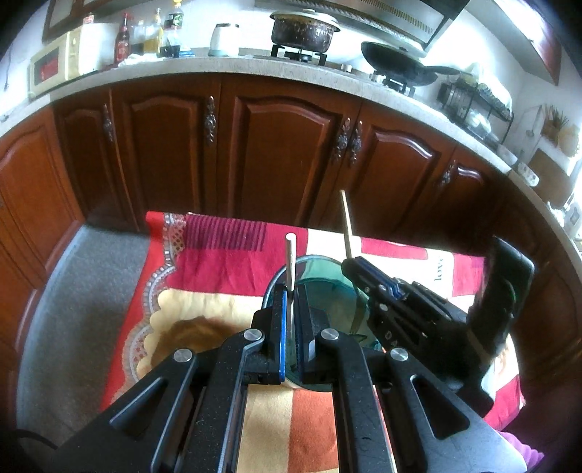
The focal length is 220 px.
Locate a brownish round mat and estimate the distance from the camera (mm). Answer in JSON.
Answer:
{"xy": [192, 334], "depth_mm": 266}

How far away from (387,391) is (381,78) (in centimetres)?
101.2

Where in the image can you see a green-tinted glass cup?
(323,287)

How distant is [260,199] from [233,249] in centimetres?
47.4

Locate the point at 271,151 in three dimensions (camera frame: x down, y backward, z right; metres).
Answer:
(-0.266, -0.654, -0.050)

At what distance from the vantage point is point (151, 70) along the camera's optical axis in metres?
0.413

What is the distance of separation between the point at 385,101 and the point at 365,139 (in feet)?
0.469

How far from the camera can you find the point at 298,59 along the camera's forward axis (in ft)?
2.066

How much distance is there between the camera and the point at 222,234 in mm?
343

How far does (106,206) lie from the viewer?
77.7 cm

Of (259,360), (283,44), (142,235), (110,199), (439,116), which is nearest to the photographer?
(259,360)

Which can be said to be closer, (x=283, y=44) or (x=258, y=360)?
(x=258, y=360)

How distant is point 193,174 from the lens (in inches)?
27.67

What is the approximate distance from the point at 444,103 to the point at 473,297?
3.742ft

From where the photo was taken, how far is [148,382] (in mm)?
50

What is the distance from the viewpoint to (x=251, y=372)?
6.6 cm

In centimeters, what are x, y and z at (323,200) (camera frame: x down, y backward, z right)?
(-13.4, -79.0, 12.8)

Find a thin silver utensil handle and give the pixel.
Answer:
(290,254)

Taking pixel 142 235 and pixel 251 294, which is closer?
pixel 251 294

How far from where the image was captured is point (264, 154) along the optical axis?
66.3 cm
